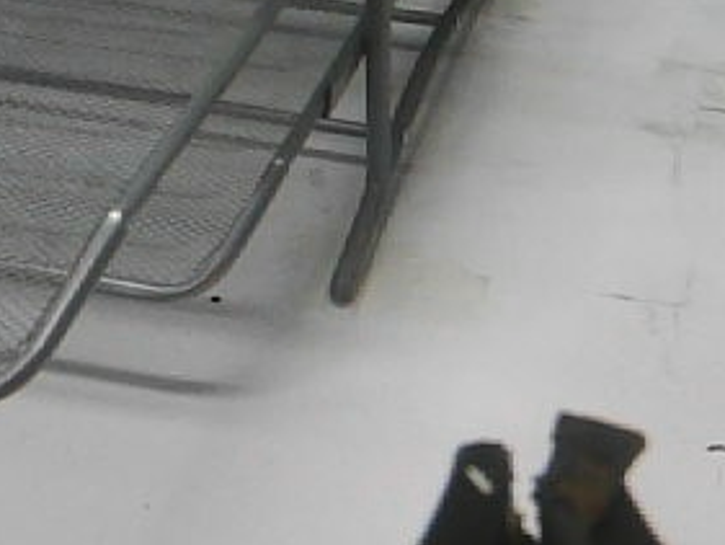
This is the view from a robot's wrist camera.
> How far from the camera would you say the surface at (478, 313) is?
Its depth is about 485mm.
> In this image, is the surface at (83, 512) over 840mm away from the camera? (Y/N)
N
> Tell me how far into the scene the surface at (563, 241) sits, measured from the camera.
Somewhere near 514mm.
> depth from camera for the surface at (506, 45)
Its depth is about 631mm.
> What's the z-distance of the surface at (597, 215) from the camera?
About 526mm from the camera.
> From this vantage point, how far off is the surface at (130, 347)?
Roughly 478mm.
